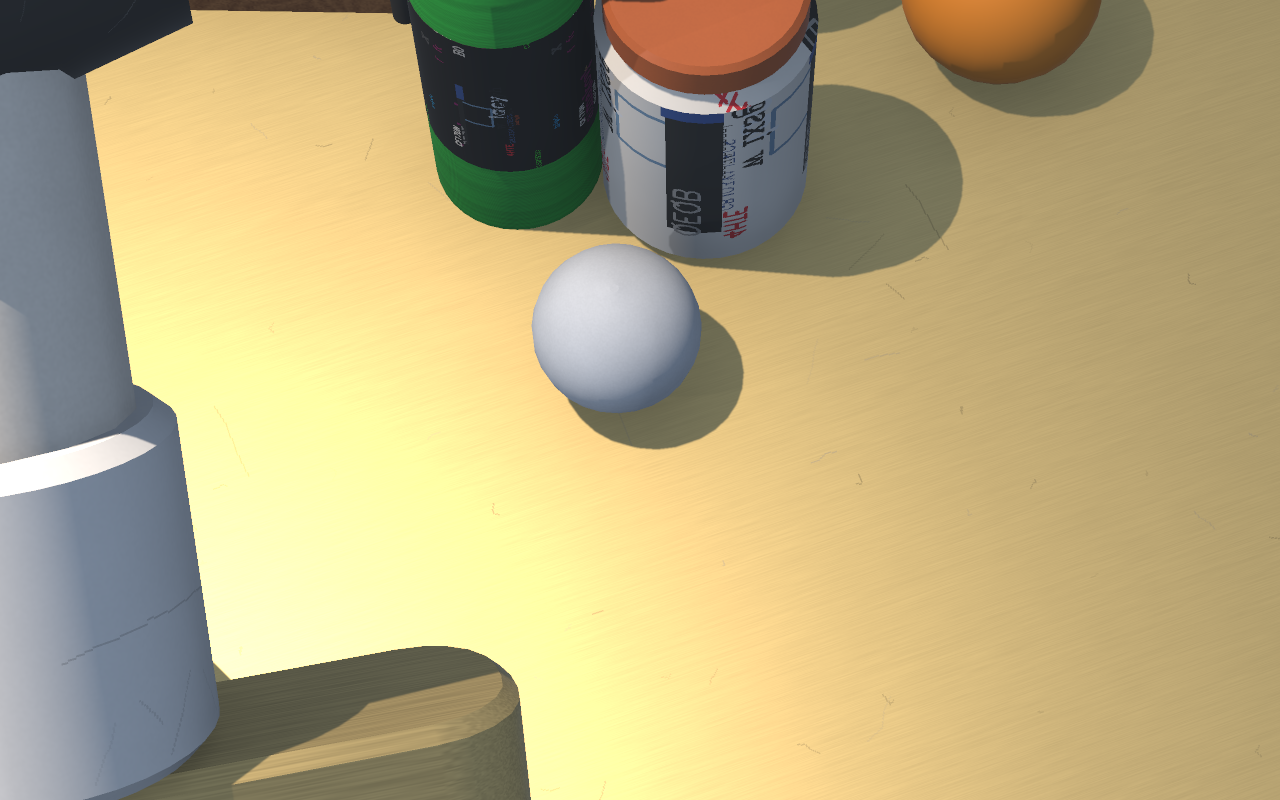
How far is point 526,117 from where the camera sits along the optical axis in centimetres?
85.0

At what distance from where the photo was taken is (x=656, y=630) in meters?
0.849

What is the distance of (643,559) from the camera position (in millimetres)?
860

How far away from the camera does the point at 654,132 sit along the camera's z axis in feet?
2.740

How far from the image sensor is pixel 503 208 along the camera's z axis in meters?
0.903

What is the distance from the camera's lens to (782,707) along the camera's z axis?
2.745 ft

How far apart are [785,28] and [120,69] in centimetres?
27.5

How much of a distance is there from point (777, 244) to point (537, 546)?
14.1 cm

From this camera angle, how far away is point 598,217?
3.009 ft

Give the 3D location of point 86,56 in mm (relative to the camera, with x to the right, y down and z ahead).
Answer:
(-75, -47, 352)

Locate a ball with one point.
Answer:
[616, 328]

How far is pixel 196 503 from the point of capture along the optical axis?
2.860 ft

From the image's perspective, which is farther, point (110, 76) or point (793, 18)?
point (110, 76)

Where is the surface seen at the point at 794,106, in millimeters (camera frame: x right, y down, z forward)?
(50, -95, 839)

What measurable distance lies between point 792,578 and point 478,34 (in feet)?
0.677

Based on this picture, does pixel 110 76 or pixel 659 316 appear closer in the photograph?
pixel 659 316

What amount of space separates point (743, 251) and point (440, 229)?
108 millimetres

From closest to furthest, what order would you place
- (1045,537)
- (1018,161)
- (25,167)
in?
(25,167)
(1045,537)
(1018,161)
